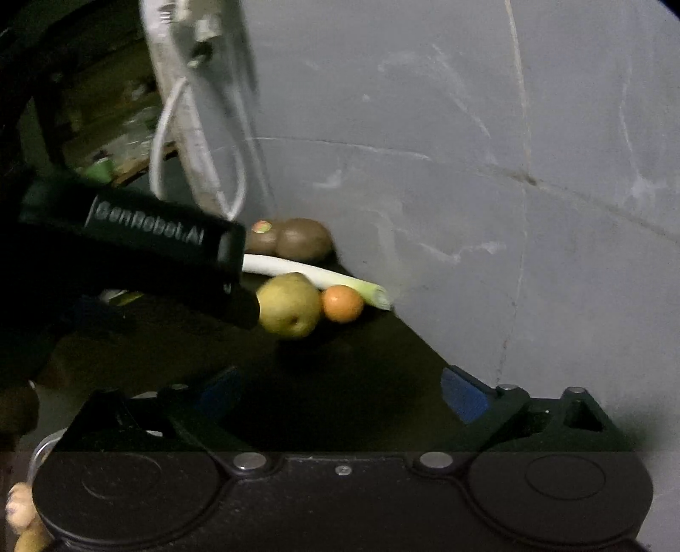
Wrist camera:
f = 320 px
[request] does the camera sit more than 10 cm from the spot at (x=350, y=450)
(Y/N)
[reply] Y
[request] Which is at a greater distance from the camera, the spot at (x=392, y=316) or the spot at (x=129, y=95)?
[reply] the spot at (x=129, y=95)
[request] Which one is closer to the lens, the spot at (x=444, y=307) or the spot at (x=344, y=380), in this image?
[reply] the spot at (x=444, y=307)
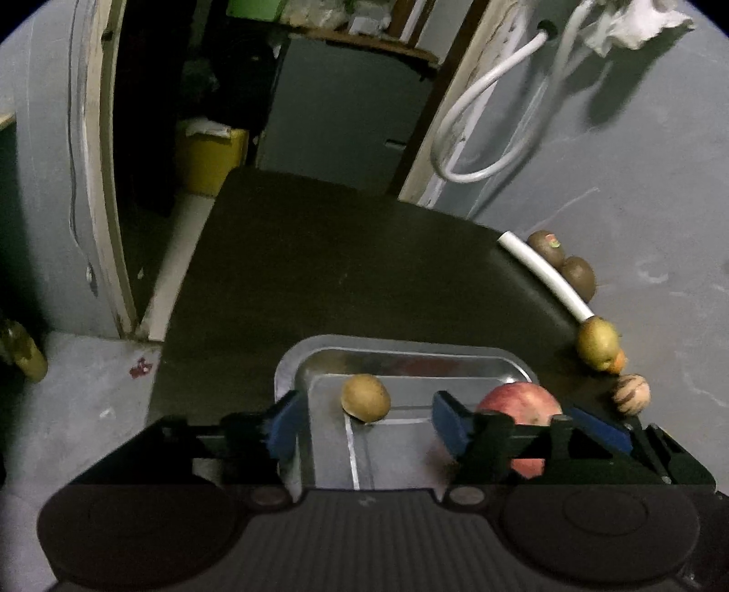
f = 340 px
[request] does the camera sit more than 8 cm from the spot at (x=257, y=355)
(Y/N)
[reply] Y
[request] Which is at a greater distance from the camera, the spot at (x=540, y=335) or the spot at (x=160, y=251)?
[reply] the spot at (x=160, y=251)
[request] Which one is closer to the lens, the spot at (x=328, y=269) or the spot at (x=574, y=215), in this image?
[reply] the spot at (x=328, y=269)
